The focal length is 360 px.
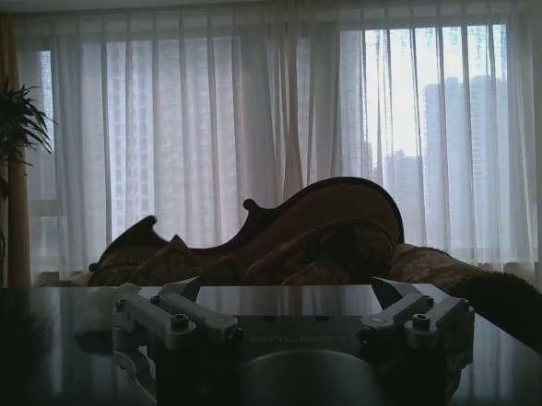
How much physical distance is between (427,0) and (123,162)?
7.843 ft

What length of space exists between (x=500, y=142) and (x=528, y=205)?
47.3 centimetres

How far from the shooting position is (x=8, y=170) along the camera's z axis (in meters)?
2.438

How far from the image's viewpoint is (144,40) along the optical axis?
251.2 cm

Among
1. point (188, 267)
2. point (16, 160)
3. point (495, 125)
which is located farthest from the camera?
point (495, 125)

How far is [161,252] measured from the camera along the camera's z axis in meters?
1.653

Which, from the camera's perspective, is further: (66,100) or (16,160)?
(66,100)

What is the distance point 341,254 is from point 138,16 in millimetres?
2198

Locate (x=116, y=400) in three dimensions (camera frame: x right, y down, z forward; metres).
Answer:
(-0.131, 0.168, 0.302)

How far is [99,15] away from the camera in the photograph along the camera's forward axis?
99.19 inches

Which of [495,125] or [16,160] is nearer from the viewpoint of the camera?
[16,160]

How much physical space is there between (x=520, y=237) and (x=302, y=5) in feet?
7.166

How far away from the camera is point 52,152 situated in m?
2.540

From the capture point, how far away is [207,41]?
2.493m

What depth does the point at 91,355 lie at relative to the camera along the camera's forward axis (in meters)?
0.393

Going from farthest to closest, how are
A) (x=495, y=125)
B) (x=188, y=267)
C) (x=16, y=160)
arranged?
(x=495, y=125) → (x=16, y=160) → (x=188, y=267)

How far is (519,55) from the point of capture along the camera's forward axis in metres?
2.403

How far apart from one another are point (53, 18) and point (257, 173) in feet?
6.048

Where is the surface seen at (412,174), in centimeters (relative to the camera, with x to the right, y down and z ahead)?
(96.7, -19.5, 244.7)

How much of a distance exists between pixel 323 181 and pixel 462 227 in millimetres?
1190

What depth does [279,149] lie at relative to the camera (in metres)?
2.491

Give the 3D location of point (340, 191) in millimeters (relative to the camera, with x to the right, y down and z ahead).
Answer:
(356, -61, 1838)
